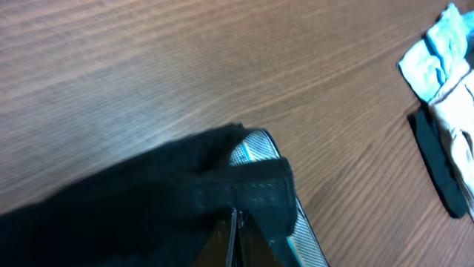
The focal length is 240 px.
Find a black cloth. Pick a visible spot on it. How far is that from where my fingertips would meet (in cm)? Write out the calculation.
Where the fingertips would meet: pixel (235, 219), depth ~ 9.5 cm
Black cloth: pixel (424, 125), depth ~ 33.0 cm
Ahead = object depth - fingertip depth = 33.0 - 9.5 = 23.5 cm
Right of the fingertips ~ 25.9 cm
Down from the fingertips ~ -4.5 cm
Distance = sqrt(ahead**2 + right**2 + down**2) = sqrt(23.5**2 + 25.9**2 + (-4.5)**2) = 35.3 cm
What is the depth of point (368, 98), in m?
0.303
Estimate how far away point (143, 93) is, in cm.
18.4
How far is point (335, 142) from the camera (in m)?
0.262
